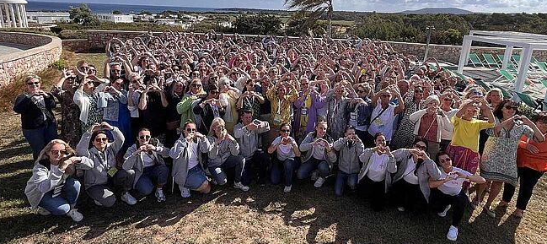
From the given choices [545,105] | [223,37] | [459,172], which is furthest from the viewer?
[223,37]

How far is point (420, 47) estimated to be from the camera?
17463 millimetres

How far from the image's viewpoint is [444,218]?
431 cm

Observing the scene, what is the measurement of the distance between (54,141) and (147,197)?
1.27 meters

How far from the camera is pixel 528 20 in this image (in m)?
37.4

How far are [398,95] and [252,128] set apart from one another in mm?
2009

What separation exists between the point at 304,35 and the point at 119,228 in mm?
16139

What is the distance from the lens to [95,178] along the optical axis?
418cm

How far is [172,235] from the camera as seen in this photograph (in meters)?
3.92

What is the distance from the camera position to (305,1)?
18.6 m

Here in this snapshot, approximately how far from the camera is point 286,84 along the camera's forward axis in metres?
5.26

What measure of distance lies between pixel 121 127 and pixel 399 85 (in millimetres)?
4050

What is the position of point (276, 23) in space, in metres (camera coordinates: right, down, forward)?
(0.22, -5.92, 21.76)

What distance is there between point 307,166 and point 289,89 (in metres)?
1.15

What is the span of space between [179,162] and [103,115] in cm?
127

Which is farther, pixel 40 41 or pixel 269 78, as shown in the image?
pixel 40 41

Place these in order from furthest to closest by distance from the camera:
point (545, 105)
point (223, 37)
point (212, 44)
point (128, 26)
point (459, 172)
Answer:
1. point (128, 26)
2. point (223, 37)
3. point (212, 44)
4. point (545, 105)
5. point (459, 172)

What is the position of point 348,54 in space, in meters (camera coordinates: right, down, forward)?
(2.14, -1.92, 10.26)

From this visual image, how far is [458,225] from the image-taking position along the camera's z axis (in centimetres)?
411

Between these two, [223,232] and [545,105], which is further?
[545,105]

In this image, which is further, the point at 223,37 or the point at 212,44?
the point at 223,37

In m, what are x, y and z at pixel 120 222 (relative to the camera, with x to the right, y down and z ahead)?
(-1.69, 1.11, 4.10)

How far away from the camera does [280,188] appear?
4979 mm
